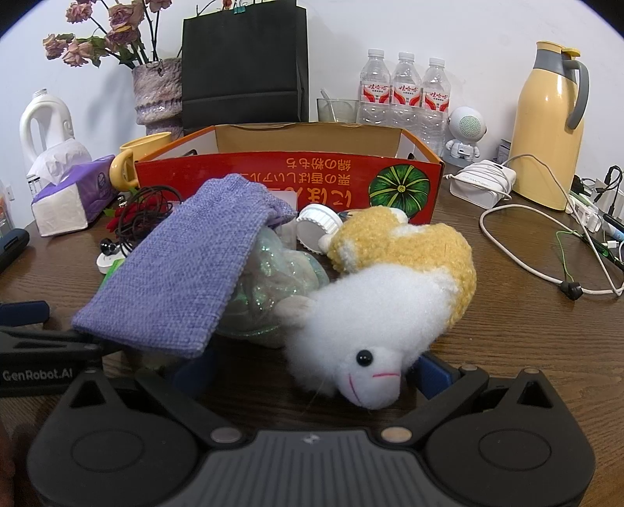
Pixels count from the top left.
### What is the distance between the camera and the surface at <235, 320>? Tell me briefly.
Close to 135 mm.

### The surface at <108, 316>: more than 240 mm from the lens or not? (Y/N)
N

### Between the surface at <238, 206> and the surface at <240, 464>, which is nearer the lens? Tell me briefly.
The surface at <240, 464>, by the look of it.

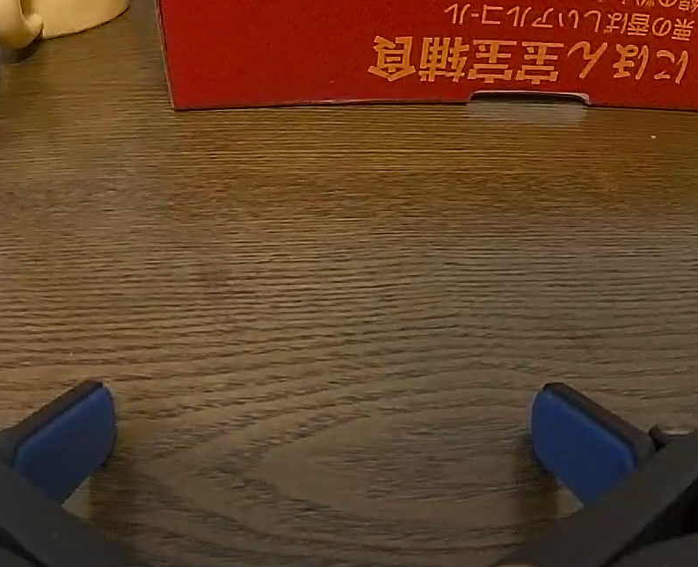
### What is the distance between the camera and the surface at <280, 61>? Tell me briefly.
Close to 259 mm.

### The surface at <5, 485>: more than 110 mm from the lens or not? (Y/N)
N

### Between the surface at <509, 340> and the surface at <429, 193>, which is nearer the lens? Tell me briefly.
The surface at <509, 340>, by the look of it.

